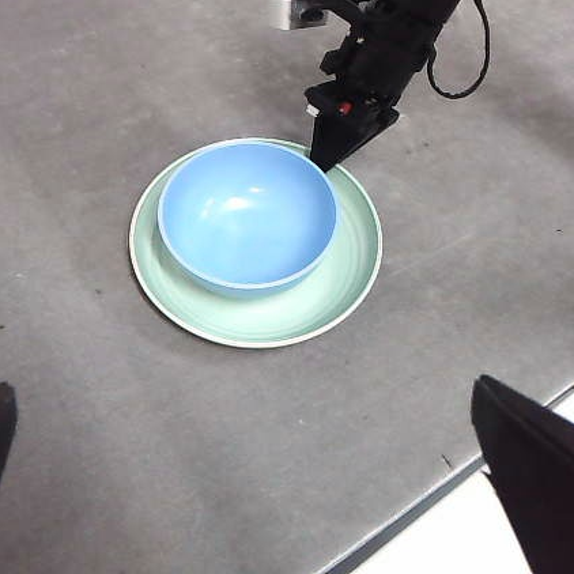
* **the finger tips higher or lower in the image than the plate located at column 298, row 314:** lower
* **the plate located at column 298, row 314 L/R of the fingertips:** right
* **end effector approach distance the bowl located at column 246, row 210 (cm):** 40.2
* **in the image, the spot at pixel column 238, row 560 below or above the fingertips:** below
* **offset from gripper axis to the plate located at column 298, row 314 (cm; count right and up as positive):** 3.8, -14.3
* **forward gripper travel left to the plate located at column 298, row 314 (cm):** 32.1
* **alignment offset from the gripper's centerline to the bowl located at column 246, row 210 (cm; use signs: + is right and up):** -0.1, -8.4
